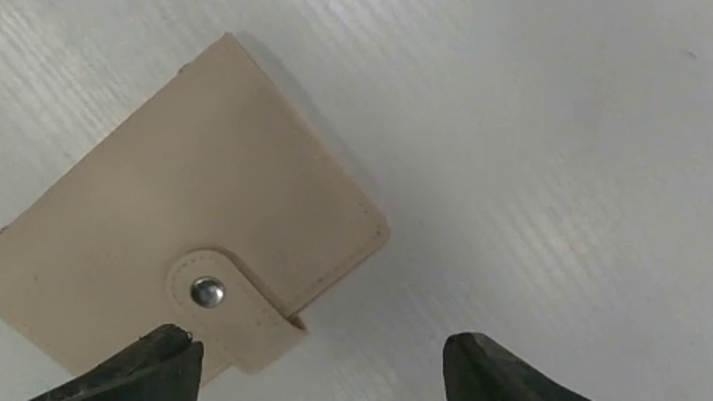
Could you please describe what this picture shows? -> A beige wallet-like case with a snap-fastened strap lies on a pale, light grey surface, with two dark gripper fingers visible at the bottom edge.
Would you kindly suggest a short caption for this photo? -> Beige snap wallet on a pale surface
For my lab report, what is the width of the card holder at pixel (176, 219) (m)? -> Probably around 0.114 meters.
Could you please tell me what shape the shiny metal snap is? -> Round
